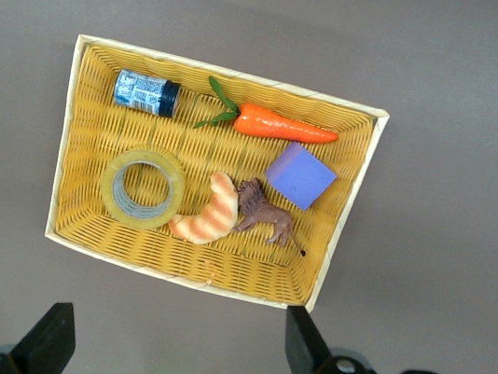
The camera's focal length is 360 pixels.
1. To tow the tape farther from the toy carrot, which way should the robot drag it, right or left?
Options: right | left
left
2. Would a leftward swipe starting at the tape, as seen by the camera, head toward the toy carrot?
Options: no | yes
no
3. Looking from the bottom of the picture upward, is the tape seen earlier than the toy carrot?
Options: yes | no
yes
